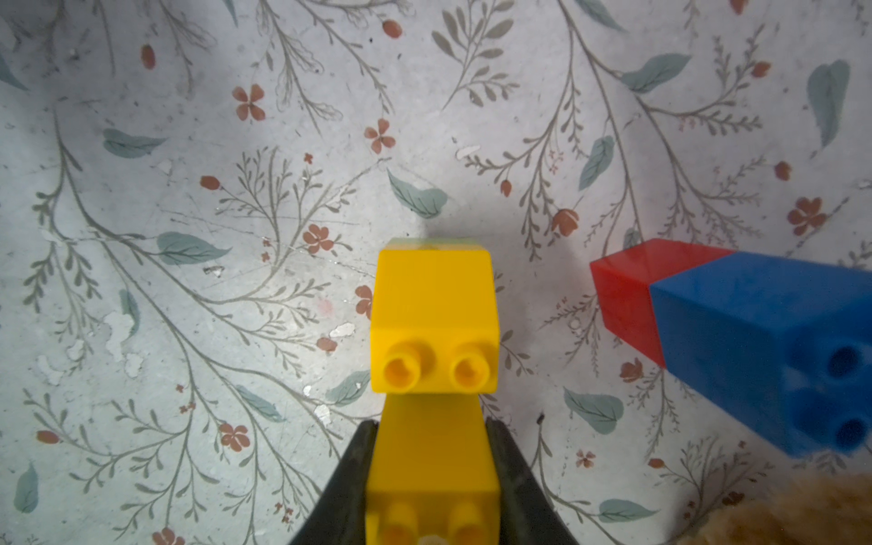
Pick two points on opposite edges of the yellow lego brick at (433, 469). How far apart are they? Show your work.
Actual span ≈ 3.1 cm
Edge pixels: (369, 469), (495, 469)
Span in pixels = 495 - 369 = 126 px
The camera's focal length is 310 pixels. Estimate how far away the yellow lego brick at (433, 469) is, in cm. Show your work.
Depth = focal length × actual span / span in pixels = 310 × 3.1 / 126 = 7.6 cm
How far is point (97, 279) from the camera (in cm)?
13.9
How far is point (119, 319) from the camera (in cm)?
14.2
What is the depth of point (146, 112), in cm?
12.7
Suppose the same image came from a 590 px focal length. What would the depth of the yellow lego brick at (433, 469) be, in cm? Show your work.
Depth = focal length × actual span / span in pixels = 590 × 3.1 / 126 = 14.5 cm
